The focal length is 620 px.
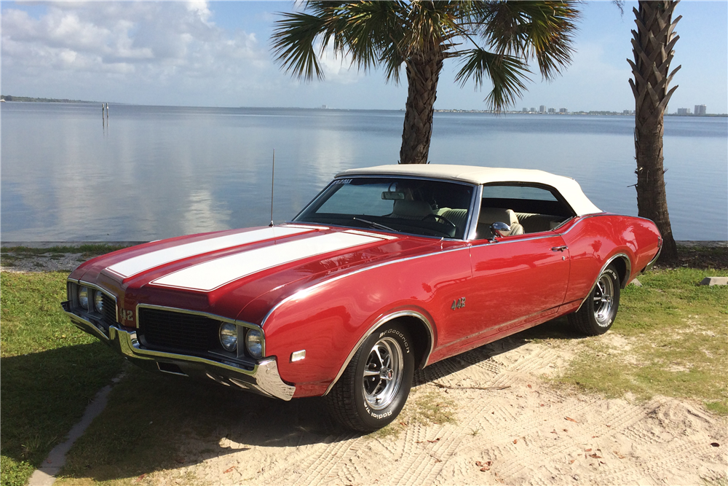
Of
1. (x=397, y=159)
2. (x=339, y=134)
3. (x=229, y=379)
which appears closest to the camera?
(x=229, y=379)

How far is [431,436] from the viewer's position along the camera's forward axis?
12.8 ft

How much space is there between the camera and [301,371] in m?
3.33

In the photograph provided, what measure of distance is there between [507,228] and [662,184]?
6048mm

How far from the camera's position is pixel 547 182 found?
18.2 feet

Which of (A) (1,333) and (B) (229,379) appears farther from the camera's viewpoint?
(A) (1,333)

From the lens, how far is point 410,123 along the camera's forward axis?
9.53m

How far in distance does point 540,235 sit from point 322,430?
2360 mm

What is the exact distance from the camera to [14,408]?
4.07m

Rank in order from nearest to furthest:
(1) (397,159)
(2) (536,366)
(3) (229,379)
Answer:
(3) (229,379) < (2) (536,366) < (1) (397,159)

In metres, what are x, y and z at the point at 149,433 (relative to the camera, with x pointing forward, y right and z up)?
(3.82, -1.31, -1.17)

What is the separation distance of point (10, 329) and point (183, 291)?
2.98 meters

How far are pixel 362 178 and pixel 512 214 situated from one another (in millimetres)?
1294

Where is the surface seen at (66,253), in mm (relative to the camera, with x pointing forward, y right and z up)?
(9258, -4406, -151)

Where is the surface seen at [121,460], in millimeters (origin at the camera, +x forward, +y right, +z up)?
(3504, -1361, -1220)

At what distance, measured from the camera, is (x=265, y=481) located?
3.36 meters

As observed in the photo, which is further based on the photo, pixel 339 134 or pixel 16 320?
pixel 339 134

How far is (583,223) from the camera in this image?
18.3 feet

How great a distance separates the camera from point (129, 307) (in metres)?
3.59

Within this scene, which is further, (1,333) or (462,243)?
(1,333)

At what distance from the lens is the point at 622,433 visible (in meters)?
3.97

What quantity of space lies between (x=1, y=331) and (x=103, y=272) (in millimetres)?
2139

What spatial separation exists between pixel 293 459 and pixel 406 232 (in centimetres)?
185
